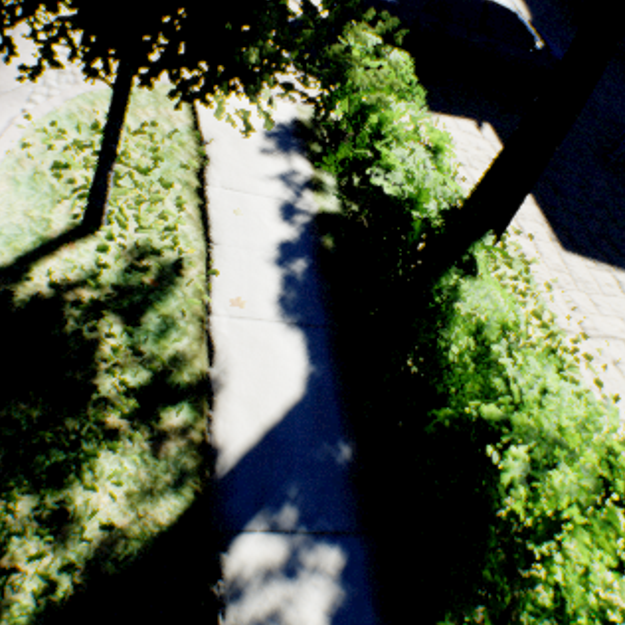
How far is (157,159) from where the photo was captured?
633 cm

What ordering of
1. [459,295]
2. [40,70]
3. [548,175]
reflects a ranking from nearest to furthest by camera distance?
[40,70] → [459,295] → [548,175]

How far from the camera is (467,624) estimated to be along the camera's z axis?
388 cm

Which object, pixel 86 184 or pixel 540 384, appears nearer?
pixel 540 384

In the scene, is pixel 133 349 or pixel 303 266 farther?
pixel 303 266

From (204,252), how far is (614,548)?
390 cm

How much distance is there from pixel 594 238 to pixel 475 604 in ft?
20.8

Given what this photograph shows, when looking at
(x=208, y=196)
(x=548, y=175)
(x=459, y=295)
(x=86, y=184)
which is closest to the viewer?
(x=459, y=295)

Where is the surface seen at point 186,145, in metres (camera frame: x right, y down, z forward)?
(-1.35, -1.84, 6.70)

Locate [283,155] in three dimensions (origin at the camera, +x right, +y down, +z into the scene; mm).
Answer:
(-325, -1876, 7225)

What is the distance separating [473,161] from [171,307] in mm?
5568

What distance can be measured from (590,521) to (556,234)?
4948 mm

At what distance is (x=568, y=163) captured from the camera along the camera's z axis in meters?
10.1

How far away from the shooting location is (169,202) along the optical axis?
6.05 meters

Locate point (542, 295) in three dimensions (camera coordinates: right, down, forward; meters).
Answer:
(2.74, -0.24, 7.41)

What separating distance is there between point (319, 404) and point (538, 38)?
8170mm

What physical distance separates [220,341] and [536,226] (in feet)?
16.9

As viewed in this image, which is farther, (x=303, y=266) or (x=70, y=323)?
(x=303, y=266)

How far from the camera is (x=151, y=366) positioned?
4830 millimetres

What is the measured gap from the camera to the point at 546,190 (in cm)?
920

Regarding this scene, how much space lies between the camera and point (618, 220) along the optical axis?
939 centimetres

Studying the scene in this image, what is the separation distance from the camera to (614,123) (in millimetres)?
12210

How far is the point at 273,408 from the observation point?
5.03 meters
